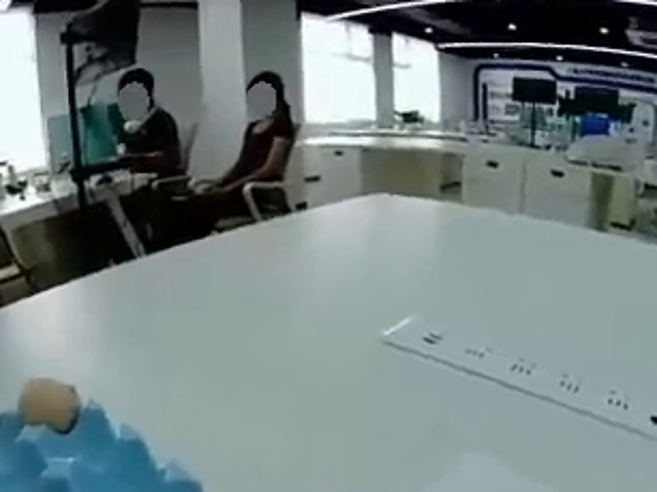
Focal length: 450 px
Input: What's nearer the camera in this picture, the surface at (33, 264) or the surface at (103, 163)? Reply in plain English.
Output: The surface at (103, 163) is closest.
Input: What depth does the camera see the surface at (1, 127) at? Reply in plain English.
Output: Estimated at 3.46 m.
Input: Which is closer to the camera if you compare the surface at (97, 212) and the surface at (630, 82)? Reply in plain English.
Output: That would be the surface at (97, 212).
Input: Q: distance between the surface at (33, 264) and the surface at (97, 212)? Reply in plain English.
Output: Estimated: 0.85 m.
